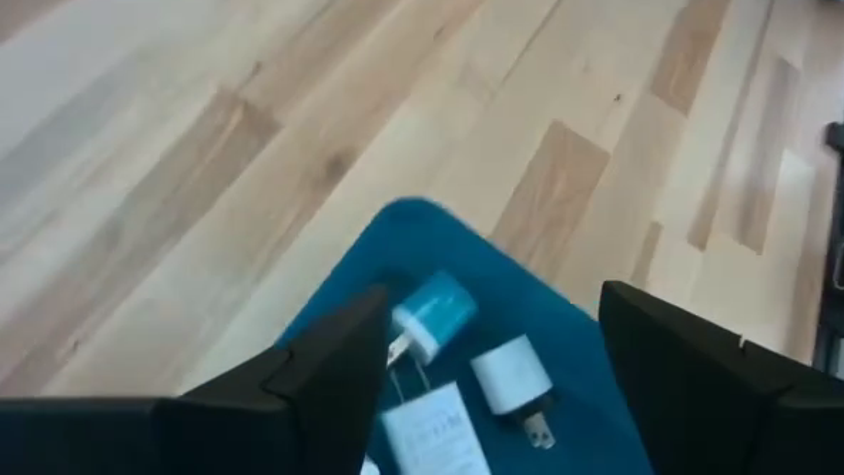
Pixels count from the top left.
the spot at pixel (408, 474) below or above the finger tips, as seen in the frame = Below.
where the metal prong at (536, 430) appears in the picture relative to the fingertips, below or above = Below.
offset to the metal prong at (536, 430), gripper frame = Right 0.03 meters / down 0.12 meters / forward 0.08 meters.
